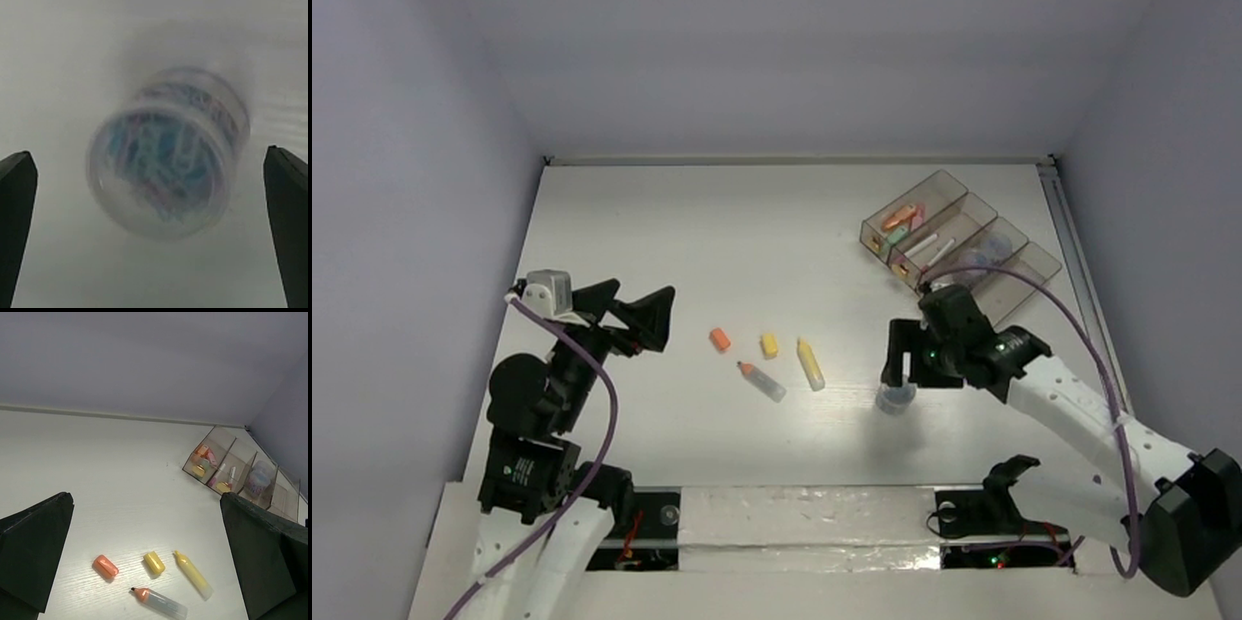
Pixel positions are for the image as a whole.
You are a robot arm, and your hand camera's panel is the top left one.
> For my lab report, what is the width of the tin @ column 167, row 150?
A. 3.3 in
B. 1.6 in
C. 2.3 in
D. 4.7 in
C
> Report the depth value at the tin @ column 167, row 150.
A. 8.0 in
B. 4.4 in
A
